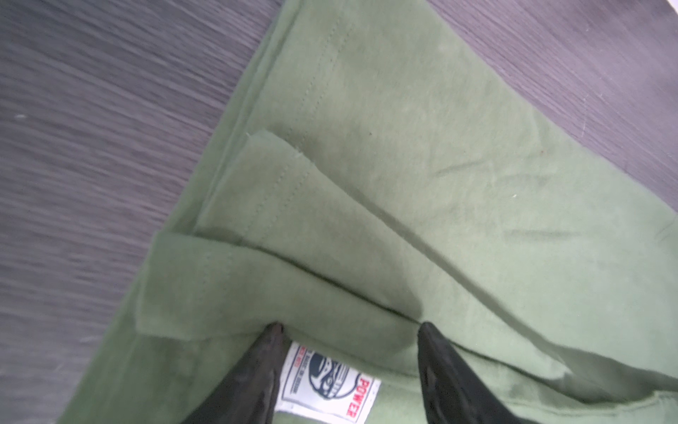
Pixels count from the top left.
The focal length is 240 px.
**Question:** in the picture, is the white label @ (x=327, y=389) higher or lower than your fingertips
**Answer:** Lower.

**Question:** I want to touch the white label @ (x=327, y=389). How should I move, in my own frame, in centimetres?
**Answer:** 0.6 cm to the left, 2.0 cm down, 0.6 cm back.

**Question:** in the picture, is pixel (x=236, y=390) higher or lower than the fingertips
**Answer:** Lower.

